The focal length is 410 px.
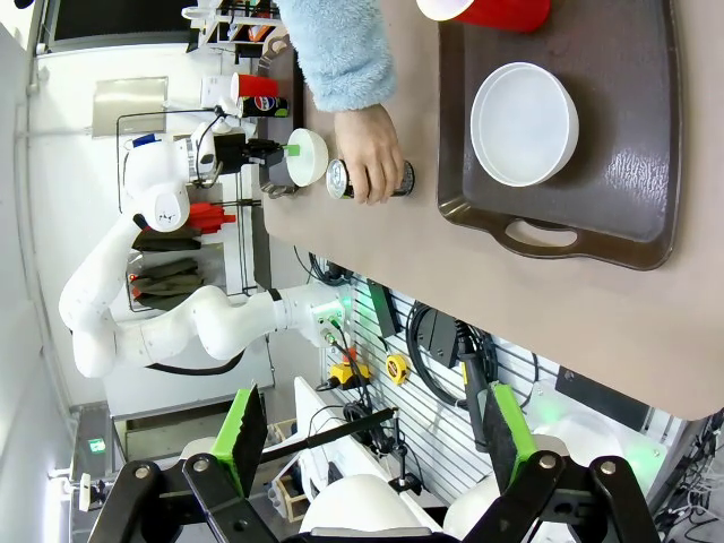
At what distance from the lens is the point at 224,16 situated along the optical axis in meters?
2.22

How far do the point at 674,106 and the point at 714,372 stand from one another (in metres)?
0.21

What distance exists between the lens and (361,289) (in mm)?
1029

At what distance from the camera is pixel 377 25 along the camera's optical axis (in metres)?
0.39

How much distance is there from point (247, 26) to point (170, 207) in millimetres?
2633

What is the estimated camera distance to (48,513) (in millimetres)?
2029

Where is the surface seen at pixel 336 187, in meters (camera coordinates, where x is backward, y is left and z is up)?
(-0.518, 0.040, 0.120)

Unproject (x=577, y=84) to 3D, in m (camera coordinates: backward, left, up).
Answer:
(-0.315, -0.194, 0.181)

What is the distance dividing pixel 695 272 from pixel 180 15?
4.32m

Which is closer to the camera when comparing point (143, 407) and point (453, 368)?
point (453, 368)

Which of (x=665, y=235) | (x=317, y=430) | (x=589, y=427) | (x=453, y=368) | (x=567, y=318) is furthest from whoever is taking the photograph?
(x=317, y=430)

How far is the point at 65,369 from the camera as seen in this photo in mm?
3619

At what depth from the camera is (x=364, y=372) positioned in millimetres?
1059

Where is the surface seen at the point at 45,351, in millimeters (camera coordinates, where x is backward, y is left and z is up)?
(-3244, 3290, -723)

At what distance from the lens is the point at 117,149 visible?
130.97 inches

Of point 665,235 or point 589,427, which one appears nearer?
point 665,235

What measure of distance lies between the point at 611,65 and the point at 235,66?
162.34 inches

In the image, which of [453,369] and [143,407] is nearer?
[453,369]

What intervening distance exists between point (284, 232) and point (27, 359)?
3524 mm

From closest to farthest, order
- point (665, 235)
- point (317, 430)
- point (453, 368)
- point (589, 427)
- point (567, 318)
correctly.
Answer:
point (665, 235) < point (567, 318) < point (589, 427) < point (453, 368) < point (317, 430)

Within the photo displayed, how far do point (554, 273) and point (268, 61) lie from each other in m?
0.98

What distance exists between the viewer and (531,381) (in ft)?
2.00

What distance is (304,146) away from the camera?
73.2cm
